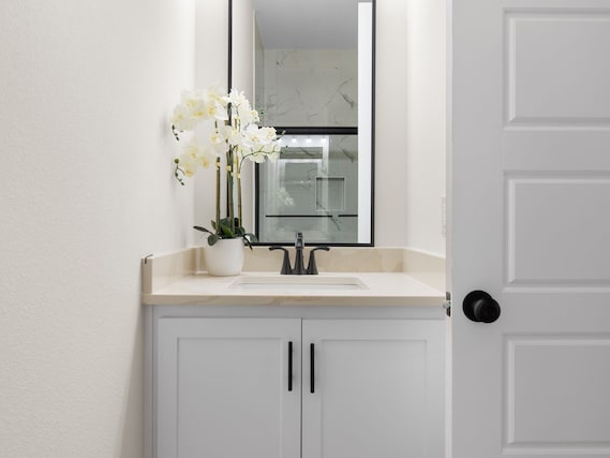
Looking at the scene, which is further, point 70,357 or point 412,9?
point 412,9

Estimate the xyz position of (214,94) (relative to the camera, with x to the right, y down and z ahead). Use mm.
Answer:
(-309, -459, 1557)

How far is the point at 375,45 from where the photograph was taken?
6.45 feet

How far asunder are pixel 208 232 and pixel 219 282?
0.72ft

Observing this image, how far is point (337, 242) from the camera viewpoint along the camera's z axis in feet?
6.42

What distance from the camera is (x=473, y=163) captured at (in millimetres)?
1025

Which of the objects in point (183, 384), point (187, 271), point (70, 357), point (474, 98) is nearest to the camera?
point (70, 357)

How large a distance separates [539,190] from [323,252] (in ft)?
3.40

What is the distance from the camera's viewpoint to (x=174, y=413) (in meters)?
1.28

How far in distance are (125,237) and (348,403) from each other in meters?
0.76

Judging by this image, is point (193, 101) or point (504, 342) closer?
point (504, 342)

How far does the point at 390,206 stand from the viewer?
6.44 feet

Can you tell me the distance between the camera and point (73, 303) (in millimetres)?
876

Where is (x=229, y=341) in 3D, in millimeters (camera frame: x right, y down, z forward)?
(-214, 321, 1295)

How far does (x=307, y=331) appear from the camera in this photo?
130 centimetres

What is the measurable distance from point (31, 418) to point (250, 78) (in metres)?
1.55

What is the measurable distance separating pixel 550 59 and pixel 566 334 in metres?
0.62

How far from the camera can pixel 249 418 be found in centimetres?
128

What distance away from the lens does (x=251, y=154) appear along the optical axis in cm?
173

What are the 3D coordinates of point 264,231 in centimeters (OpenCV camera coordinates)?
(-18, 1, 195)

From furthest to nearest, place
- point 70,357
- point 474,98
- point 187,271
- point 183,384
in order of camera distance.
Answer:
point 187,271 → point 183,384 → point 474,98 → point 70,357

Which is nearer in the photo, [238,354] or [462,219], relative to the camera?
[462,219]

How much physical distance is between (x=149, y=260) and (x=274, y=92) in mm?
982
